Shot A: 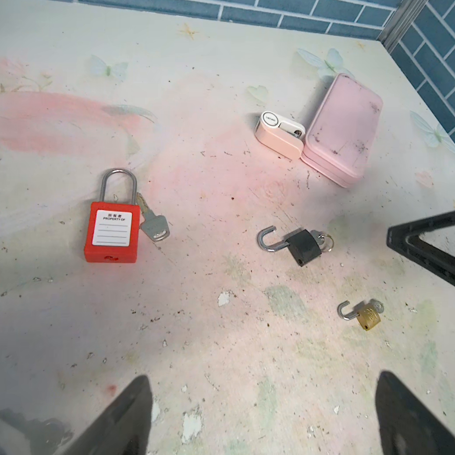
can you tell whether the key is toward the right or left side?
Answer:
left
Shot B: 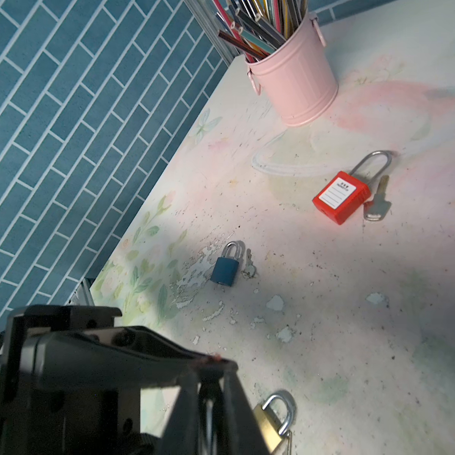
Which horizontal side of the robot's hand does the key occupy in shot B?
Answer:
right
